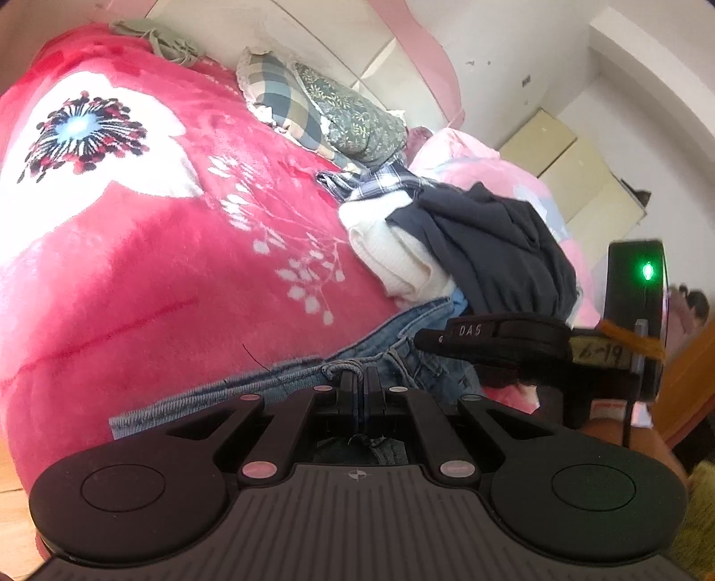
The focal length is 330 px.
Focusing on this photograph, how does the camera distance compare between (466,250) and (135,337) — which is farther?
(466,250)

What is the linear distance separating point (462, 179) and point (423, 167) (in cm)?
26.7

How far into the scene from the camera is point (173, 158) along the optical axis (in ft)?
0.774

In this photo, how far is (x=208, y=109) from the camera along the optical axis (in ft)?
1.282

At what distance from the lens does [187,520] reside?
0.144ft

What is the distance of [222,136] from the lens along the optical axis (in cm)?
35.3

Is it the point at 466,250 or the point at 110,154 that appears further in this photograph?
the point at 466,250

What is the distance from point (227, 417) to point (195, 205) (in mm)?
187

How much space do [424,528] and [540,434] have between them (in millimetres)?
47

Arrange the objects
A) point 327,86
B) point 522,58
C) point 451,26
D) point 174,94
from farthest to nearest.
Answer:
point 522,58 → point 451,26 → point 327,86 → point 174,94

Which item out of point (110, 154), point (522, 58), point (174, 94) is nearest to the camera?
point (110, 154)

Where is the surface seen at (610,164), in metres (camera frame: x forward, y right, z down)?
(2.050, 2.087, -1.078)

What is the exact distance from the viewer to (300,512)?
5.1 cm

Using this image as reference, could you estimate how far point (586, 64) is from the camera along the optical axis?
1.741m

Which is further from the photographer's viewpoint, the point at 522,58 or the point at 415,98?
the point at 522,58

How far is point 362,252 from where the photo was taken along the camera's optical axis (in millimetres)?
382

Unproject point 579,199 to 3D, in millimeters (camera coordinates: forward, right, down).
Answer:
(1850, 1491, -639)

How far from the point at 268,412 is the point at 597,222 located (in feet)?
8.014

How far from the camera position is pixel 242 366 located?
0.160m

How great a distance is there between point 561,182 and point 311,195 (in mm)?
2114

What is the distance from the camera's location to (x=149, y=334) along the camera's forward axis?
0.130m

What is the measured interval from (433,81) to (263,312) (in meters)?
1.323

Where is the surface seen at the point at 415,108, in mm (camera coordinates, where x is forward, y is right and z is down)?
(1188, 228, -748)
